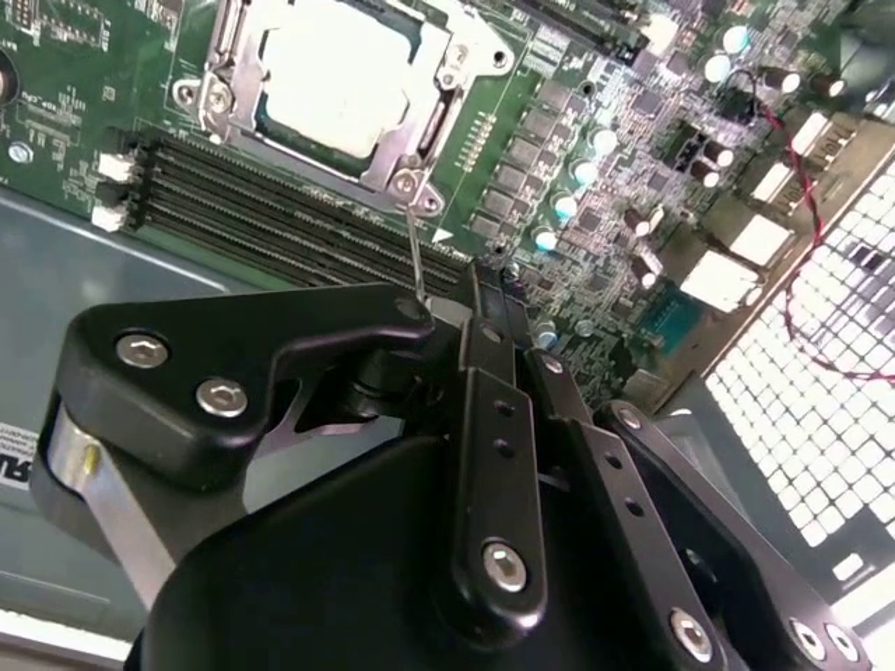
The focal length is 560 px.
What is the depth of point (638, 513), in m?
0.083
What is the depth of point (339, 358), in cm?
9.9
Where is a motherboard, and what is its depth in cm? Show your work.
Position in the image: (271, 140)
Opposite edges: (41, 200), (797, 200)
Size in the image = 797 − 41 = 756 px
Physical size ≈ 28.1 cm
Depth = focal length × physical size / size in the image = 560 × 28.1 / 756 = 20.8 cm
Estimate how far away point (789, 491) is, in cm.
15.5
